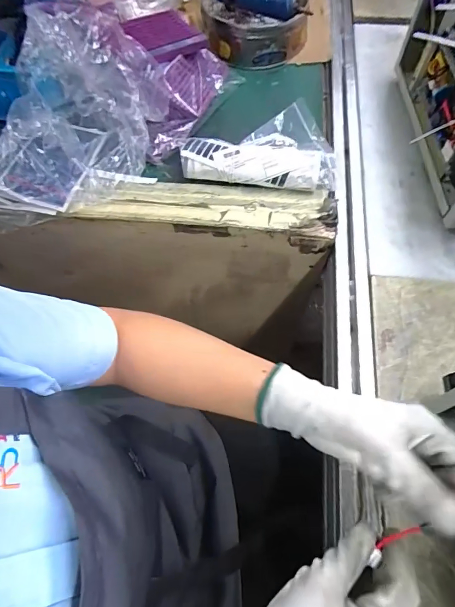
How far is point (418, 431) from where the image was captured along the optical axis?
26.3 cm

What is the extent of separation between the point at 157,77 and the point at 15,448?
51.6 centimetres

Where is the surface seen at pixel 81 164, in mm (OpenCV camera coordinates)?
(-196, -186, 510)

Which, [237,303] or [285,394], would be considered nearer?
[285,394]

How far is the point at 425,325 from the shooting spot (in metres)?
0.44

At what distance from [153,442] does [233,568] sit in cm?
17.9

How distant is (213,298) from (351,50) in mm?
539

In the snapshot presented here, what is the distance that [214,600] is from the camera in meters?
0.41

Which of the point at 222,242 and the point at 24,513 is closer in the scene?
the point at 24,513

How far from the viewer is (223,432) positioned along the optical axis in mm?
544

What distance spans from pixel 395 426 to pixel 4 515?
25.2 centimetres

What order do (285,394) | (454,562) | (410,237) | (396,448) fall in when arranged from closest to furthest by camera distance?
(396,448), (285,394), (454,562), (410,237)

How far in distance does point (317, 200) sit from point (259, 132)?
0.13m

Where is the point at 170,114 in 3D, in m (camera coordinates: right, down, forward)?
(-0.084, -0.279, 0.565)

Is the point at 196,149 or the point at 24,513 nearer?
the point at 24,513

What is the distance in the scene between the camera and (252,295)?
2.079 feet

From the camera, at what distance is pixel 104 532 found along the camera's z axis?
0.23 m

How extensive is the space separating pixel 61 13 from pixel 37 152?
0.557 feet

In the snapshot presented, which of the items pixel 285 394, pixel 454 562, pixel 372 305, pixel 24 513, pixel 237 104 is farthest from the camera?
pixel 237 104

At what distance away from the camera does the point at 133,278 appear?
63.5 centimetres

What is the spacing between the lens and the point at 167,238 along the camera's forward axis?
1.756 feet

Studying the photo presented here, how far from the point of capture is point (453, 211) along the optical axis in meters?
0.48

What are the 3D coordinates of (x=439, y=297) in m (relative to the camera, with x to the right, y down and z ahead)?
(0.258, -0.006, 0.456)
